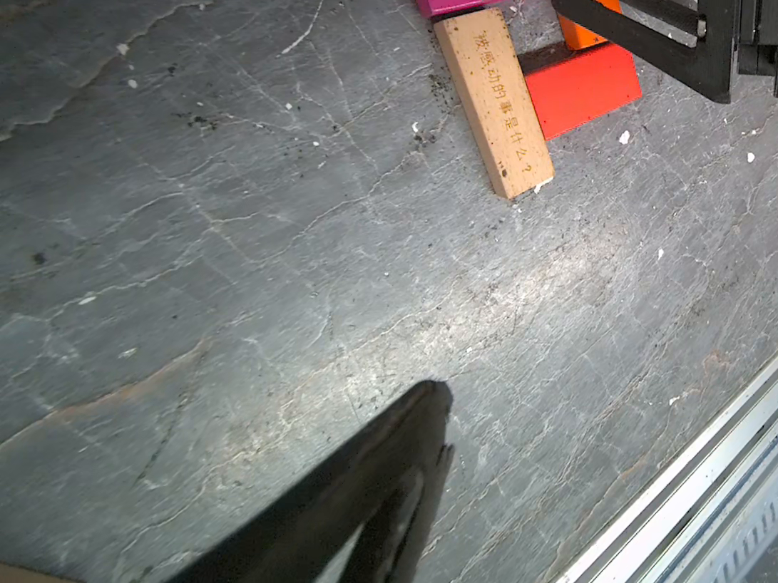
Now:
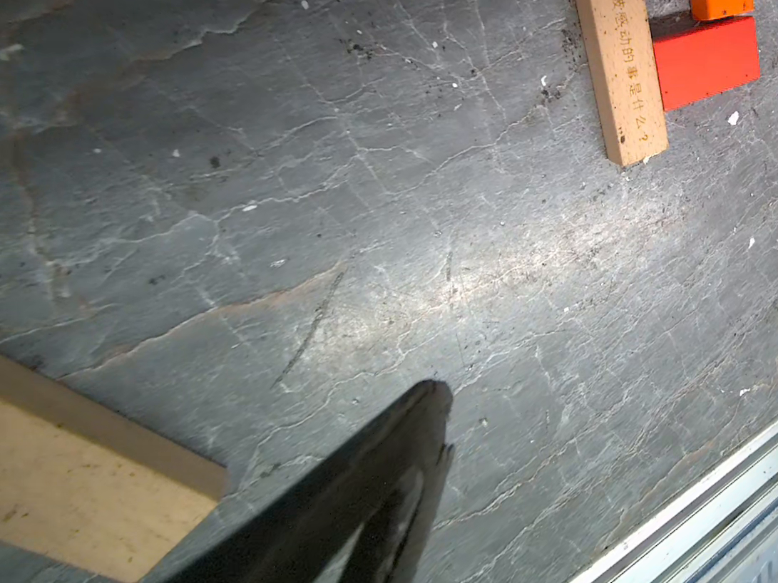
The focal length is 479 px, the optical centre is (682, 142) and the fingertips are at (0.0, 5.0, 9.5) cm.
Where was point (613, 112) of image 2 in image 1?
[491, 148]
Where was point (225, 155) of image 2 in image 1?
[51, 249]
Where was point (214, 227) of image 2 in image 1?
[45, 327]
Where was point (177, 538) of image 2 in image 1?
out of view
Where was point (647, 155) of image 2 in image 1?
[535, 185]
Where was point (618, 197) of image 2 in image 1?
[512, 229]
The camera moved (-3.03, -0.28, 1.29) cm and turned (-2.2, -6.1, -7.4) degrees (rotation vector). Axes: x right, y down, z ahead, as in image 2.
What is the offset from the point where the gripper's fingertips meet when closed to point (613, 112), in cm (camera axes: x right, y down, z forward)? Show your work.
Match in image 1: (491, 148)
Lens distortion: small
Corrected for the turn = (491, 148) rotated by (2.2, 6.1, 7.4) degrees = (550, 109)
Disparity in x = 550 − 613 = -63 px
Pixels from centre = 550 − 682 = -132 px
Depth = (focal length × move right − pixels from centre × move ahead) / disparity = (479 × (-3.03) − (-132) × 1.29) / (-63) = (-1451.37 − (-170.28)) / (-63) = -1281.09 / (-63) = 20.3 cm
Right of the camera = (x − centre x) × depth / focal length = (613 − 682) × 20.3 / 479 = -2.9 cm
Down from the camera = (y − centre y) × depth / focal length = (112 − 142) × 20.3 / 479 = -1.3 cm
From the fingertips = (right, down, depth) − fingertips = (-2.9, -1.3, 20.3) − (0.0, 5.0, 9.5) = (-2.9, -6.3, 10.8) cm
Between the fingers? no
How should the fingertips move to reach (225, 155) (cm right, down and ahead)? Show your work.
Match in image 1: (51, 249)
Lens distortion: small
Corrected for the turn = (51, 249) rotated by (2.2, 6.1, 7.4) degrees = (170, 150)
Disparity in x = 170 − 225 = -55 px
Pixels from centre = 170 − 682 = -512 px
Depth = (focal length × move right − pixels from centre × move ahead) / disparity = (479 × (-3.03) − (-512) × 1.29) / (-55) = (-1451.37 − (-660.48)) / (-55) = -790.89 / (-55) = 14.4 cm
Right of the camera = (x − centre x) × depth / focal length = (225 − 682) × 14.4 / 479 = -13.7 cm
Down from the camera = (y − centre y) × depth / focal length = (155 − 142) × 14.4 / 479 = 0.4 cm
From the fingertips = (right, down, depth) − fingertips = (-13.7, 0.4, 14.4) − (0.0, 5.0, 9.5) = (-13.7, -4.6, 4.9) cm
Between the fingers? no
